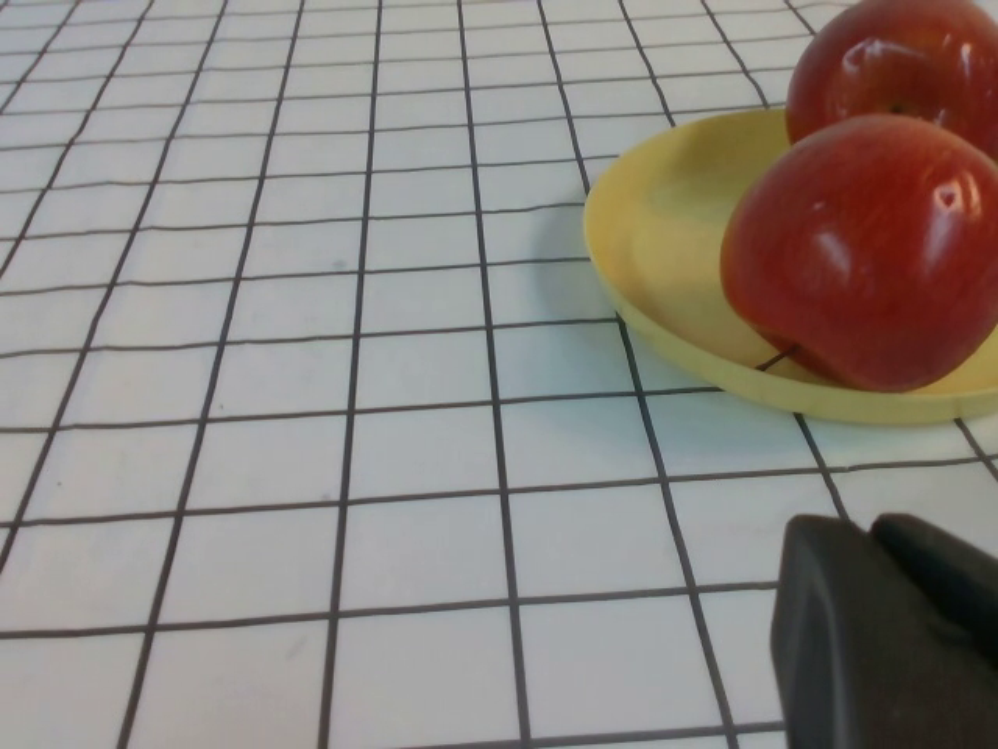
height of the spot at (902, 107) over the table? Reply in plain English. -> It's 5.4 cm up.
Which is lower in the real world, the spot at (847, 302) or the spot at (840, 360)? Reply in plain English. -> The spot at (840, 360) is lower.
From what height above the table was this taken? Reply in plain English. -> The camera is at 20.9 cm.
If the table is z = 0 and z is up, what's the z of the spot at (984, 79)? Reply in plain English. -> Its height is 6.5 cm.
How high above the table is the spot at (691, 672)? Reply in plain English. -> It's 0.0 cm up.
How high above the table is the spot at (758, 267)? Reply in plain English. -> It's 4.9 cm up.
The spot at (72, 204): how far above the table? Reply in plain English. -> Its height is 0.0 cm.
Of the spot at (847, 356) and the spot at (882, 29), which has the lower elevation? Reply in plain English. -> The spot at (847, 356) is lower.
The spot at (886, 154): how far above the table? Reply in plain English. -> It's 8.0 cm up.
